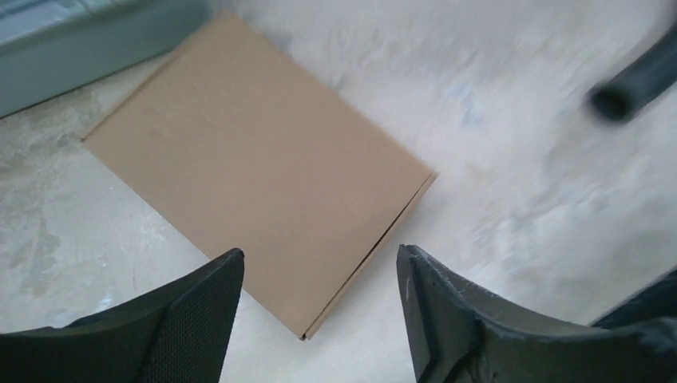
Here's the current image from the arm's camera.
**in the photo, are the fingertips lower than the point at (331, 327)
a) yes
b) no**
b

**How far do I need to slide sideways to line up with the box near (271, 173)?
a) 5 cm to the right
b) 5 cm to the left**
b

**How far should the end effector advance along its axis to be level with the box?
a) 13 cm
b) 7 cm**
a

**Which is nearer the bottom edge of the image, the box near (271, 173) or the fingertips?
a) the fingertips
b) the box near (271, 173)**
a

